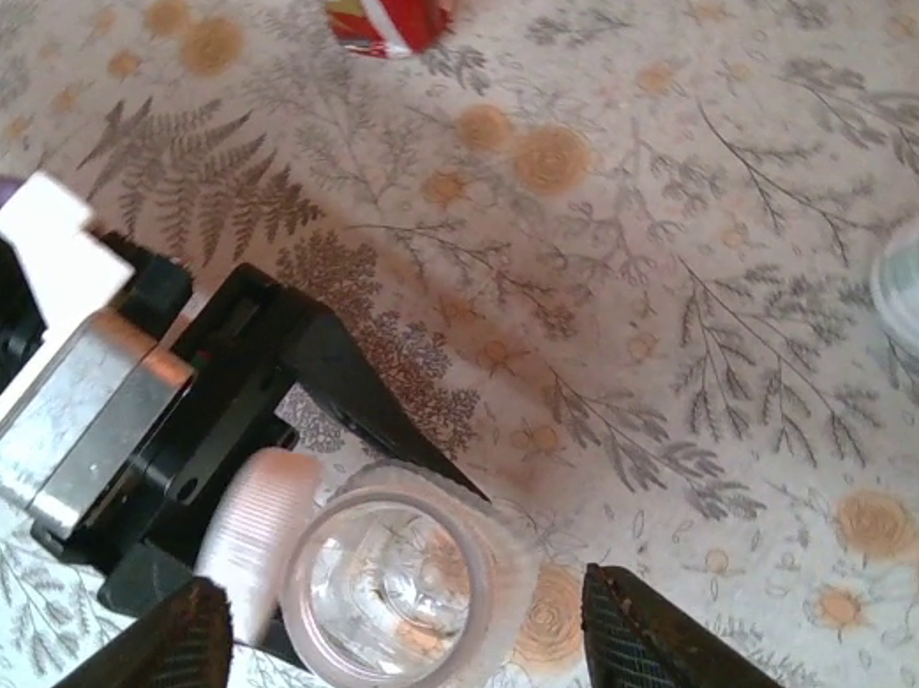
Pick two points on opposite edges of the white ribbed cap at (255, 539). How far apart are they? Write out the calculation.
Real span ≈ 1.7 cm
Edges: (213, 521), (292, 555)
Apparent span = √((292 − 213)² + (555 − 521)²) = 86 px
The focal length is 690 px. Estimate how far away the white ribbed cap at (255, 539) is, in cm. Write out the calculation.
Distance = focal length × real span / apparent span = 690 × 1.7 / 86 = 13.6 cm
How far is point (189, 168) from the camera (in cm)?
38.9
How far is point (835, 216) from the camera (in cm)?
31.6
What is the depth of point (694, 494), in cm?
30.0
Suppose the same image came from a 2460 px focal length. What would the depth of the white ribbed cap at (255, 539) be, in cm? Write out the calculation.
Distance = focal length × real span / apparent span = 2460 × 1.7 / 86 = 48.6 cm
